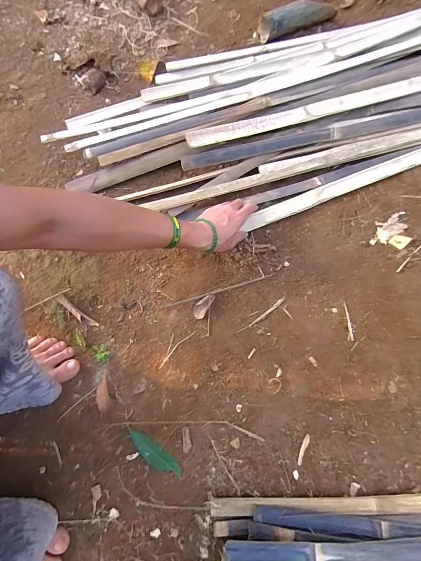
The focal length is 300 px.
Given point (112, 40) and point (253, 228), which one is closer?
point (253, 228)

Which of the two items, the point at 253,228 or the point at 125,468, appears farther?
the point at 253,228

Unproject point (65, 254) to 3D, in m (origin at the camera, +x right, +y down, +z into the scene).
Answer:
(-0.300, -0.053, 0.617)

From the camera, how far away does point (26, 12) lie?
85.7 centimetres

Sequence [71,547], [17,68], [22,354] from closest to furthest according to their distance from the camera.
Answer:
[22,354] < [71,547] < [17,68]

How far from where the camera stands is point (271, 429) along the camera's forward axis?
0.517 m

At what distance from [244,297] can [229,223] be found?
5.84 inches

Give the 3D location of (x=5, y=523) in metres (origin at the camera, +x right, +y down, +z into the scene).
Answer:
(-0.256, 0.304, 0.371)

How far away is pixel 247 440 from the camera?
1.699 feet

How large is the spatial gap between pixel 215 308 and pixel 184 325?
0.068m

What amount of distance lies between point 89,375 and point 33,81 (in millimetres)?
773

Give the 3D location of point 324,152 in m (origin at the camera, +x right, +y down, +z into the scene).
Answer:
(0.246, -0.277, 0.641)

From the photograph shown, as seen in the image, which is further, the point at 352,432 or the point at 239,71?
the point at 239,71

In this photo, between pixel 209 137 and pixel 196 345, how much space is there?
0.429 m

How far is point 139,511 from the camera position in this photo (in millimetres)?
493

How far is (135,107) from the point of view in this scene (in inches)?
28.38

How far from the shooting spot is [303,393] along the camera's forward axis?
0.538 metres

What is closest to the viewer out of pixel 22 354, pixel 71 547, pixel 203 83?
pixel 22 354

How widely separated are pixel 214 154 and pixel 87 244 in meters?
0.367

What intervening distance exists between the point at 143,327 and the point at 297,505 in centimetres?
39.0

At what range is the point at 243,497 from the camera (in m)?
0.481

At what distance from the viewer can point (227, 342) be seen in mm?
562

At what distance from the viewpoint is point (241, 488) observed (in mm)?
495
